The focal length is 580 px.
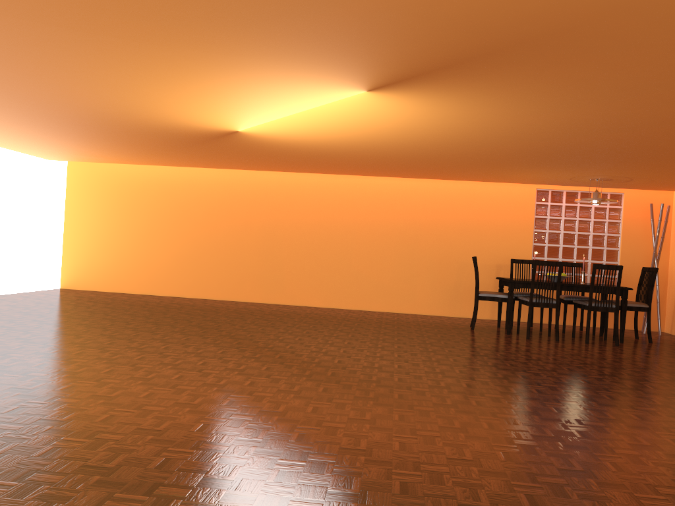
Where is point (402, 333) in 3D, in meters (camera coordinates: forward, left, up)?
(5.76, -0.64, -0.79)

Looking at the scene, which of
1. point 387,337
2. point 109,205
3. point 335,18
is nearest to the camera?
point 335,18

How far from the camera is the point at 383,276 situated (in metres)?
7.66

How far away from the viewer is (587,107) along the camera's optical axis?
3452mm

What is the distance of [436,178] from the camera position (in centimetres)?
705

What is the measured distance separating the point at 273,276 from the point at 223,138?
2.92 m

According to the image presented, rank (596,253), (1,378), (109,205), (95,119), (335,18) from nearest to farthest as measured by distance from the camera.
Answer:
(335,18)
(1,378)
(95,119)
(596,253)
(109,205)

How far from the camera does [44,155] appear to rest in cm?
724

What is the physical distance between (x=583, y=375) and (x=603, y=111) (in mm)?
1833

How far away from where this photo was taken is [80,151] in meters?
6.68

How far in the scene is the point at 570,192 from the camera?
7440 mm

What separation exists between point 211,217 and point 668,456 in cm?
638

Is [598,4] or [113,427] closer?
[598,4]

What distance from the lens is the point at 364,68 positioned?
298 centimetres

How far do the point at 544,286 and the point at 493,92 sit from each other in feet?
10.4

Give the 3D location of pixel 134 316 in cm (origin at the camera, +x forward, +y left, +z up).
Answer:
(575, 200, -63)

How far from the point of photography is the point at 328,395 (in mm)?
3139

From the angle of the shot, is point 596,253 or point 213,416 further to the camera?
point 596,253

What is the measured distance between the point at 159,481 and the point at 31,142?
543 centimetres

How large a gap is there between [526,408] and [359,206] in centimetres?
483

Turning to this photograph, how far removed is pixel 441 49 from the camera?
262 centimetres

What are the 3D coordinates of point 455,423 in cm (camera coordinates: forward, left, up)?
(276, -56, -81)

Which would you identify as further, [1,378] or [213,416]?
[1,378]
